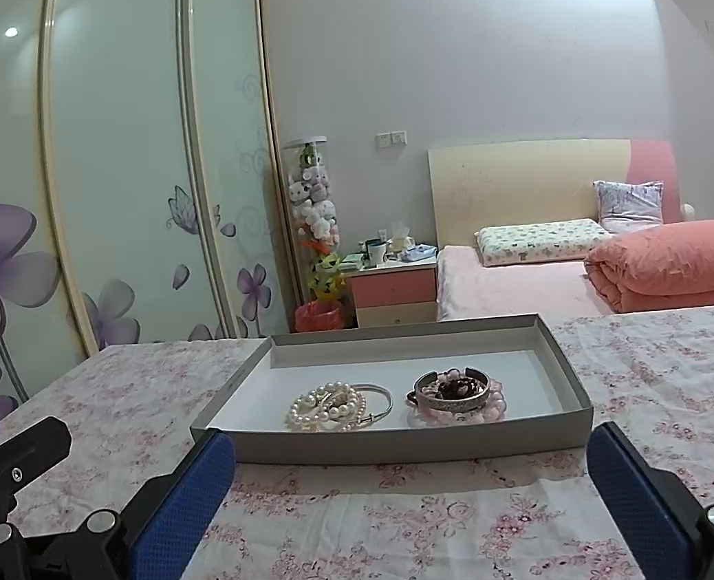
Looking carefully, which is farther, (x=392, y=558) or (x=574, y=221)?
(x=574, y=221)

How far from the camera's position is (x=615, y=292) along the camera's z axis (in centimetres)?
124.5

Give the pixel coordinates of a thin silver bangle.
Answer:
[379,398]

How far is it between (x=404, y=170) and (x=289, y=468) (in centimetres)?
219.0

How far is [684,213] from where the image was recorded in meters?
1.915

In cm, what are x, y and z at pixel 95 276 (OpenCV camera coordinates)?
(-78.4, -4.6, 109.1)

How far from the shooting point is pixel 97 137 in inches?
42.92

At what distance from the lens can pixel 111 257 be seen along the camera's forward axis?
1.169m

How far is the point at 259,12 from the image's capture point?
2181mm

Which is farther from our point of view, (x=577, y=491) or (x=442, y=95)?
(x=442, y=95)

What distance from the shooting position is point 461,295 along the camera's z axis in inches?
62.45

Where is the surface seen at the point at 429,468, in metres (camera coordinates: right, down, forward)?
(0.051, 0.131, 0.291)

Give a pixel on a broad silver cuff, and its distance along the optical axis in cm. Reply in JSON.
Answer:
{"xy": [455, 398], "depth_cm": 36.0}

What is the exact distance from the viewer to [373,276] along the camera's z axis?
85.15 inches

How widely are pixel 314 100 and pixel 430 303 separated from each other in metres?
1.351

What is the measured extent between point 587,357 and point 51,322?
3.708ft

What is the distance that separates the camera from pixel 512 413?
332 millimetres

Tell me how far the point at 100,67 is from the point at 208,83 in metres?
0.705

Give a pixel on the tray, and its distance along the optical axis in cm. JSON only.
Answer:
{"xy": [393, 446], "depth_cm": 29.3}

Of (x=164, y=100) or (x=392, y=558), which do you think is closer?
(x=392, y=558)
